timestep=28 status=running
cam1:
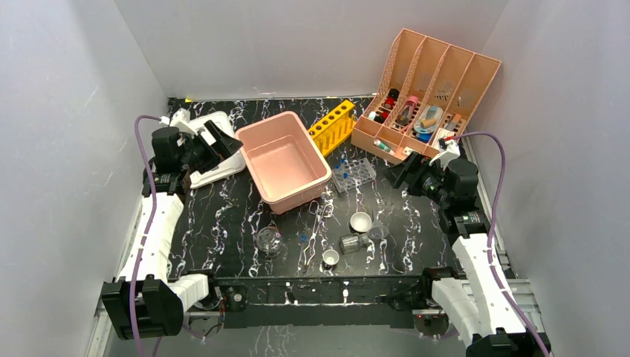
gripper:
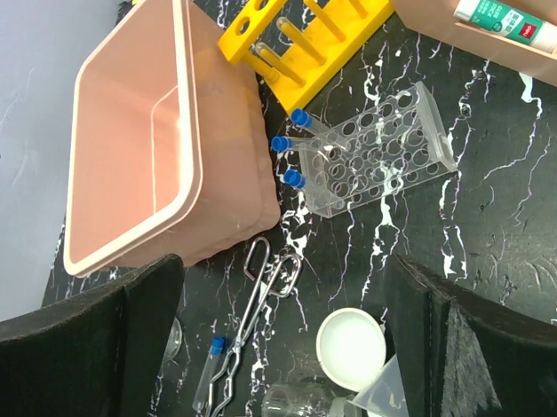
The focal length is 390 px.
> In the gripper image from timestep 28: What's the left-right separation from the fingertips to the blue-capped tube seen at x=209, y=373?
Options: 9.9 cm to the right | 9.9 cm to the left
9.9 cm to the left
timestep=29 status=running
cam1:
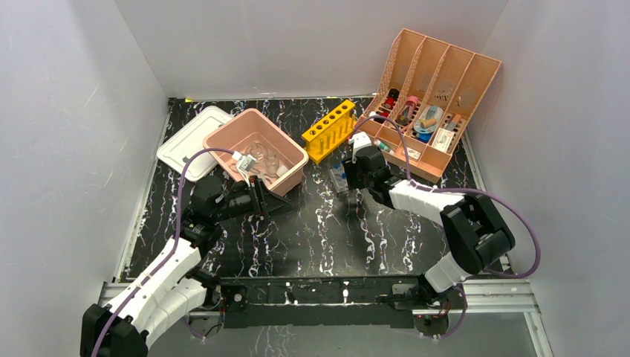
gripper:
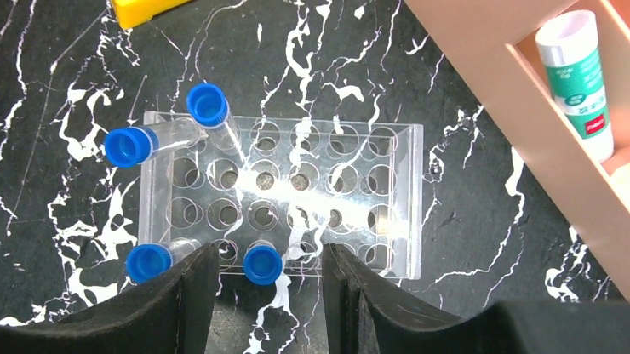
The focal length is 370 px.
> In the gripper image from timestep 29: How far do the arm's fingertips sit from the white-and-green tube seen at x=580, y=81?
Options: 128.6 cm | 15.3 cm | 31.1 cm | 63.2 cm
15.3 cm
